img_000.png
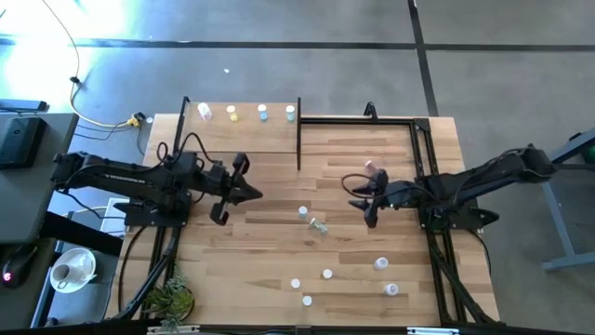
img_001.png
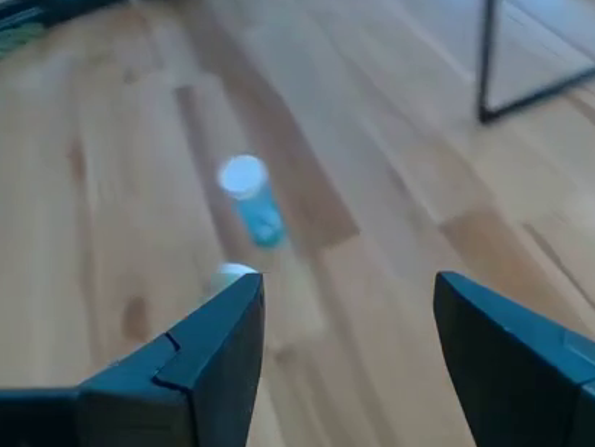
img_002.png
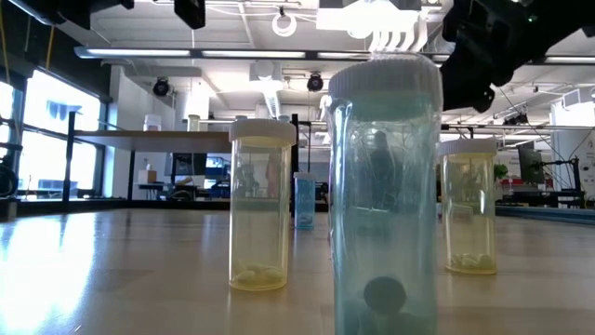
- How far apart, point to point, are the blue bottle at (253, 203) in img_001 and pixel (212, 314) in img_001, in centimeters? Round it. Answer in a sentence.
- The estimated distance from pixel (212, 314) in img_001 to the blue bottle at (253, 203) in img_001 is 19 cm.
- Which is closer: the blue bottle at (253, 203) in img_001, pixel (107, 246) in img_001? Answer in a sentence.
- From the camera's viewpoint, the closer of the blue bottle at (253, 203) in img_001 and pixel (107, 246) in img_001 is the blue bottle at (253, 203) in img_001.
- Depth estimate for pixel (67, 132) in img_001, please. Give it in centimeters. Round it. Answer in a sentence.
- From the lens, pixel (67, 132) in img_001 is about 43 cm away.
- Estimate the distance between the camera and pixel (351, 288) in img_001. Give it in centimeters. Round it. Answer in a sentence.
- The distance between the lens and pixel (351, 288) in img_001 is 28 cm.
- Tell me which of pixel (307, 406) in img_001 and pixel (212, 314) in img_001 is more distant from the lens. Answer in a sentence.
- Of the two, pixel (307, 406) in img_001 and pixel (212, 314) in img_001, the farther is pixel (307, 406) in img_001.
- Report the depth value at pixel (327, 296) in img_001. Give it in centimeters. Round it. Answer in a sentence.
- Seen from the camera, pixel (327, 296) in img_001 lies at a depth of 28 cm.
